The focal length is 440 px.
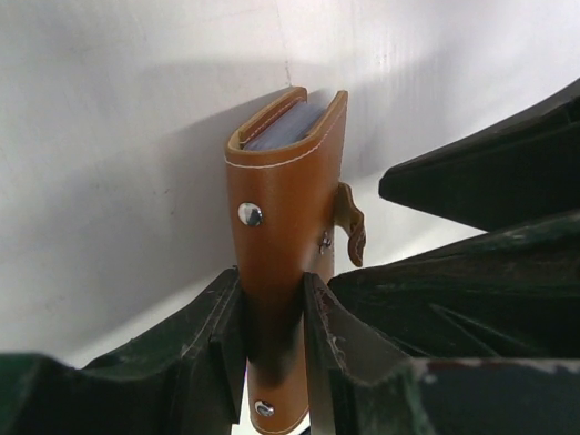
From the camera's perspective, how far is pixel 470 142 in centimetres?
17.0

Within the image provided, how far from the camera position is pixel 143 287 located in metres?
0.152

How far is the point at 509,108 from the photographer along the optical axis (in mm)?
257

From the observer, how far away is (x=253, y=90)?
15.2cm

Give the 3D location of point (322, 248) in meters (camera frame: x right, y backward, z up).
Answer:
(0.011, -0.149, -0.010)

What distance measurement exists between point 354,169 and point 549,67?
6.57 inches

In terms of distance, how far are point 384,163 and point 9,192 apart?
151mm

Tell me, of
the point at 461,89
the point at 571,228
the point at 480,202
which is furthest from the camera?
the point at 461,89

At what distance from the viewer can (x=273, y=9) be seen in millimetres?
147

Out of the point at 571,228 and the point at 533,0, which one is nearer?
the point at 571,228

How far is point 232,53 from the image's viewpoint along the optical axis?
0.143 meters

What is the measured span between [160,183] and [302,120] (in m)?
0.052

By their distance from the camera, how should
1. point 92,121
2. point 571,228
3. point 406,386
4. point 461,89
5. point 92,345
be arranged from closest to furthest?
point 406,386, point 571,228, point 92,121, point 92,345, point 461,89

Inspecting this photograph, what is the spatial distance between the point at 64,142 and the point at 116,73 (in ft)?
0.080

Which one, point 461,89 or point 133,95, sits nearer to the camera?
point 133,95

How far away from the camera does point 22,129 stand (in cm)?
11.5

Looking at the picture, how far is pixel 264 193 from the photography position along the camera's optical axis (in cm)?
11.0

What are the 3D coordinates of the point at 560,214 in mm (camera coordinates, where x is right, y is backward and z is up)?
(66, -106, 1)

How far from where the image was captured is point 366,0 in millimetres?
169

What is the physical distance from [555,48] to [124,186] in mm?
266

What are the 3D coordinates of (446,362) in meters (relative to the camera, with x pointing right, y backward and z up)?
(0.012, -0.034, -0.011)

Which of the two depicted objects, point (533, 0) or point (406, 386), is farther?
point (533, 0)

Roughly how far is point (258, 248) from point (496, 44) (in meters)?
0.189
